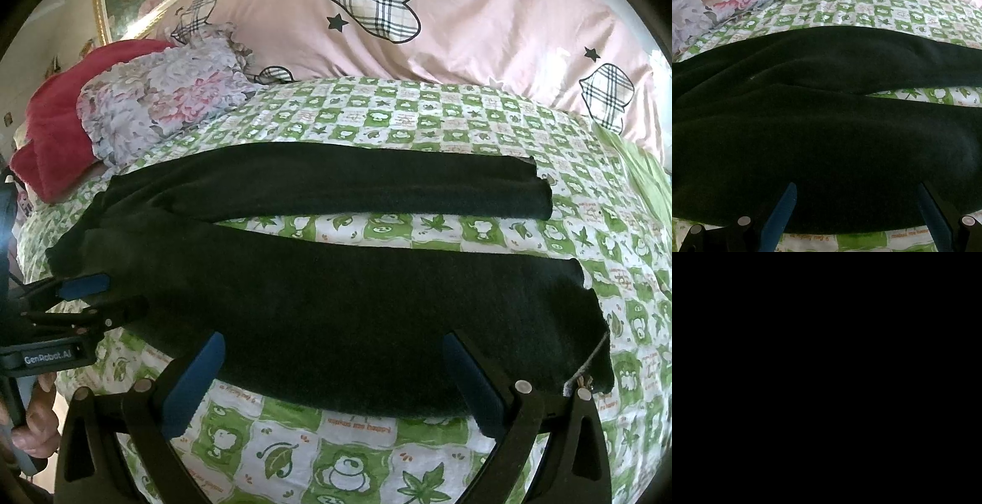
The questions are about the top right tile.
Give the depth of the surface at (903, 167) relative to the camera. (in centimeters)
Seen from the camera, the surface at (903, 167) lies at a depth of 14.6 centimeters.
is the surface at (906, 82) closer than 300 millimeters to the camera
Yes
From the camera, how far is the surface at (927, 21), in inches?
The surface at (927, 21) is at a depth of 13.1 inches.
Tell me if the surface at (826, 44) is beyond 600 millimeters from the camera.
No
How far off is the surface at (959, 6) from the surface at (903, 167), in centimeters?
The straight-line distance between the surface at (903, 167) and the surface at (959, 6) is 56.1 centimeters.
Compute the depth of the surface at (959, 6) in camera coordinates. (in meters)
The depth of the surface at (959, 6) is 0.371 meters.
